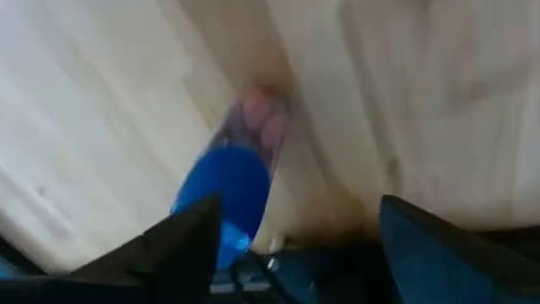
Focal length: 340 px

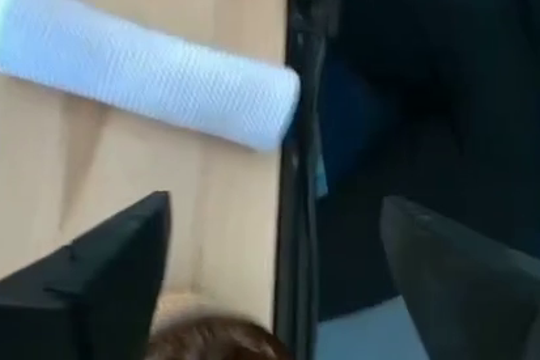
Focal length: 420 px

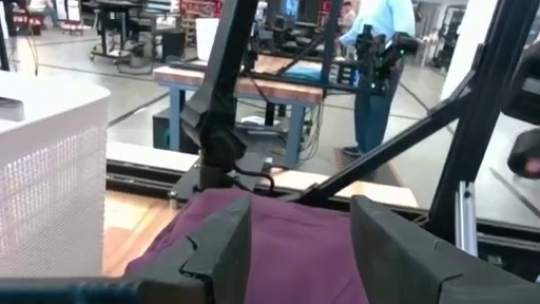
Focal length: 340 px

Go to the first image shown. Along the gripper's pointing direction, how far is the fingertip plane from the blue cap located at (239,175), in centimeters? About 4.1 centimetres
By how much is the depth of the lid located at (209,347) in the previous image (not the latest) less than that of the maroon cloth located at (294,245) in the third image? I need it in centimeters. 24.9 centimetres
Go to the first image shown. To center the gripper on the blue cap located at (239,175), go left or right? Left
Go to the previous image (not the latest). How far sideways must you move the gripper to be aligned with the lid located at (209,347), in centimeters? Left 2.3 centimetres
